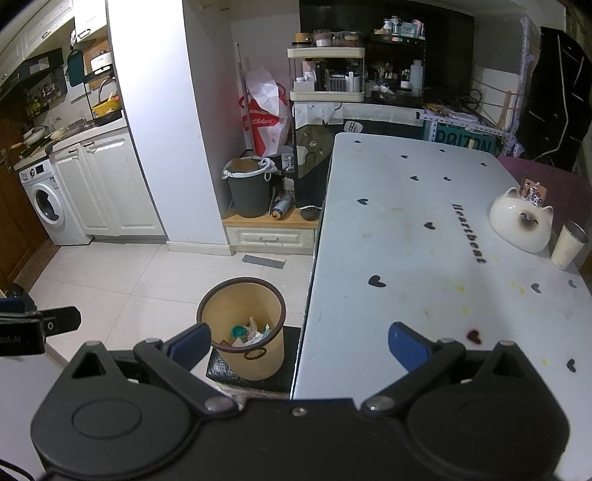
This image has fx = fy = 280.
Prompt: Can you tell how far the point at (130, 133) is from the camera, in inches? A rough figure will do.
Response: around 44 in

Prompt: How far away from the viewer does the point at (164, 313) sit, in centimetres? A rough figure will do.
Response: around 132 cm

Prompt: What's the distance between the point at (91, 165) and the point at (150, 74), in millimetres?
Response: around 768 mm

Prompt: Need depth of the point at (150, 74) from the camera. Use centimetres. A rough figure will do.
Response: around 90 cm

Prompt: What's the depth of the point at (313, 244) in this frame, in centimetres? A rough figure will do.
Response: around 151 cm

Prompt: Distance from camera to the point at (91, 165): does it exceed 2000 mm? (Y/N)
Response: N

